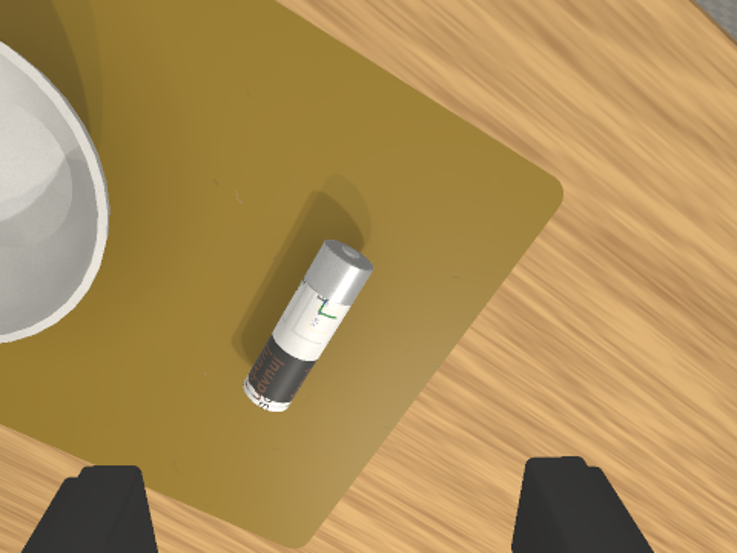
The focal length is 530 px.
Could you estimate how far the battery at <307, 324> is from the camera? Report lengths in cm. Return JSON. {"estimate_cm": 19.7}
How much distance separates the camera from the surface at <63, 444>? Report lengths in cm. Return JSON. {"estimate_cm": 23.7}
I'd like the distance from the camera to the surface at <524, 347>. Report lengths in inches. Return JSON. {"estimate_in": 9.0}
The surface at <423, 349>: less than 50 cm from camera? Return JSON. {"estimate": true}
